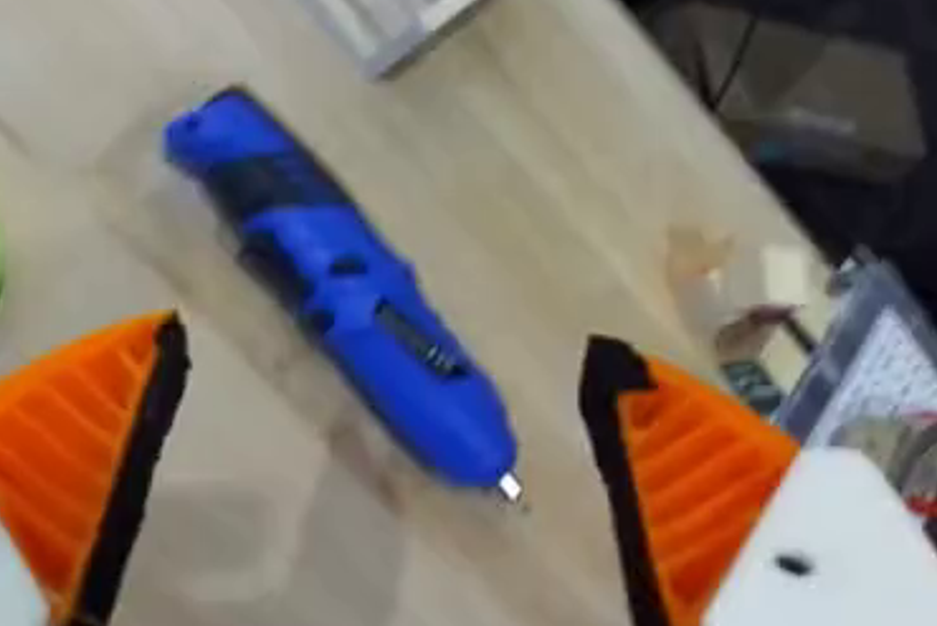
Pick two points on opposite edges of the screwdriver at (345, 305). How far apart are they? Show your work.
True span ≈ 5.0 cm
Opposite edges: (312, 335), (402, 257)
Span in the image = sqrt((402 - 312)^2 + (335 - 257)^2) = 119 px
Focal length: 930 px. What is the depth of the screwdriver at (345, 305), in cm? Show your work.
Distance from the camera = focal length * true span / span in the image = 930 * 5.0 / 119 = 39.1 cm
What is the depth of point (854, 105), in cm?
186.7
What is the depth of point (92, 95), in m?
0.380
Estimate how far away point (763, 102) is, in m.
1.725
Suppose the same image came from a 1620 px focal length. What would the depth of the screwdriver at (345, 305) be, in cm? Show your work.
Distance from the camera = focal length * true span / span in the image = 1620 * 5.0 / 119 = 68.1 cm
